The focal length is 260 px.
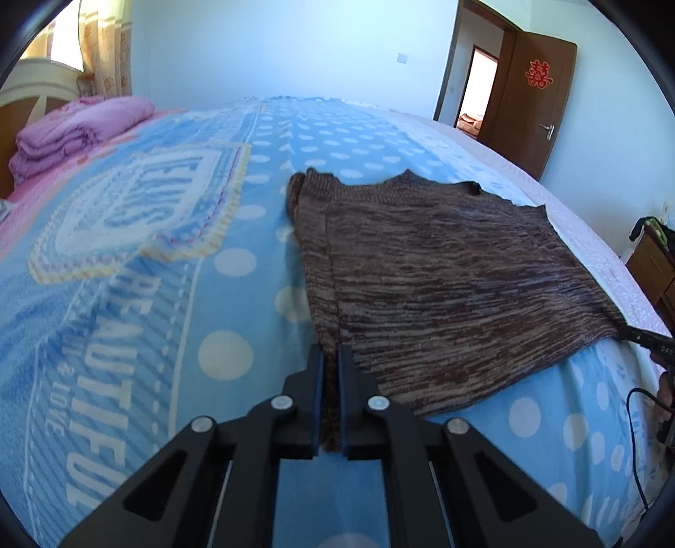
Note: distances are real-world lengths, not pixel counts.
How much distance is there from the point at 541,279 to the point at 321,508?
10.53 inches

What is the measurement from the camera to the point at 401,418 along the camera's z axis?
68 millimetres

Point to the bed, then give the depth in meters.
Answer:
(169, 295), 0.145 meters

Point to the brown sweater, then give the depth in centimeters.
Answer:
(443,270), 18.4 centimeters

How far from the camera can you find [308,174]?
250 millimetres

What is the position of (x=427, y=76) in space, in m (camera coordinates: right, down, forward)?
(0.863, -1.848, 1.581)

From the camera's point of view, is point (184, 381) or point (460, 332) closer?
point (184, 381)

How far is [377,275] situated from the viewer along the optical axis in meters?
0.169

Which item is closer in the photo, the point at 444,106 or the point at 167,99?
the point at 167,99

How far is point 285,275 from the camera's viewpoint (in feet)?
0.570

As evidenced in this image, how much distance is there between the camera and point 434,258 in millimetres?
194

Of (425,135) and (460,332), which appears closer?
(460,332)

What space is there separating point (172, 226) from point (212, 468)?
8.00 inches

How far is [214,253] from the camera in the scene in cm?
17.8

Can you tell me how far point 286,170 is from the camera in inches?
11.85

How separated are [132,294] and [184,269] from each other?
0.143 ft

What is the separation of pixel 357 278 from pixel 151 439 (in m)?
0.152

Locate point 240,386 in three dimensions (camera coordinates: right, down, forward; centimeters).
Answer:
(-4.4, 4.9, 11.6)

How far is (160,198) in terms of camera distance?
0.232m
